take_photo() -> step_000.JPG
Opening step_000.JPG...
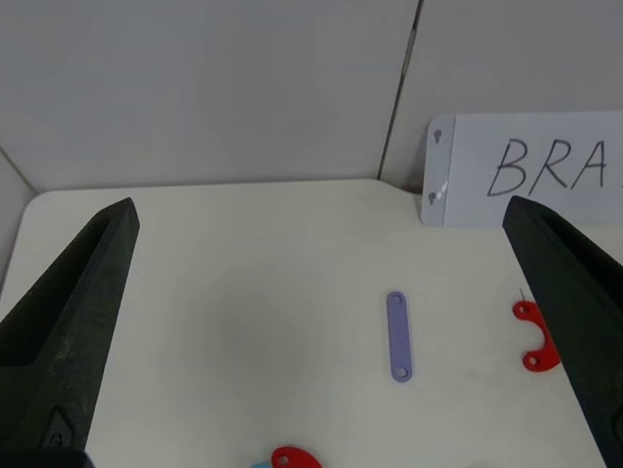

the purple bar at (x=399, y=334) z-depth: 46 centimetres.
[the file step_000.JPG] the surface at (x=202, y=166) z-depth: 53 centimetres.
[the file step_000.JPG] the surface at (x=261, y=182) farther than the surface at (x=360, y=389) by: 12 centimetres.
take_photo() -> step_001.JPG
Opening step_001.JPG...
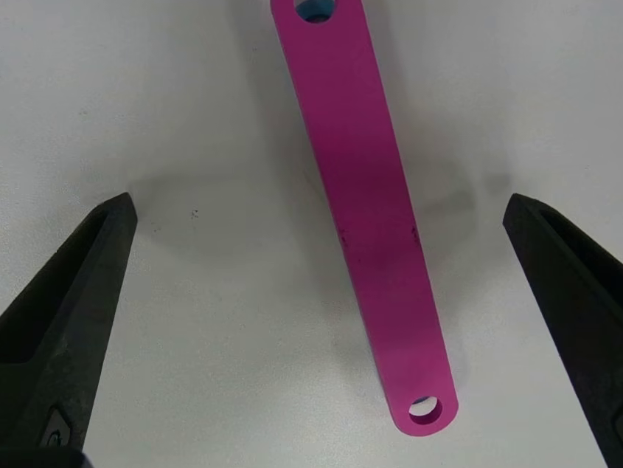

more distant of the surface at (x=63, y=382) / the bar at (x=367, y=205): The bar at (x=367, y=205).
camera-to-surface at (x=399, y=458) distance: 16 centimetres.
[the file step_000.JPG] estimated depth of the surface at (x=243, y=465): 40 centimetres.
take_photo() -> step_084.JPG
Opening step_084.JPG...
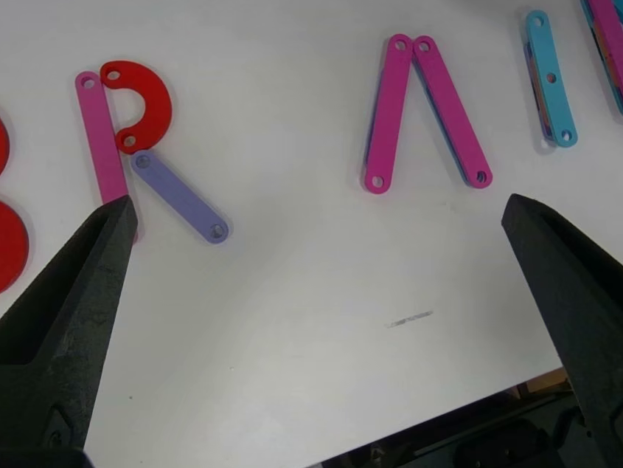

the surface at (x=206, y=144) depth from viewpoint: 35 centimetres.
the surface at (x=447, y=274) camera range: 37 centimetres.
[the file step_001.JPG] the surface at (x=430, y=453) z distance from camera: 16 centimetres.
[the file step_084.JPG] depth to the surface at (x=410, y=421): 35 centimetres.
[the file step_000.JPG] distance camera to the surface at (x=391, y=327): 46 centimetres.
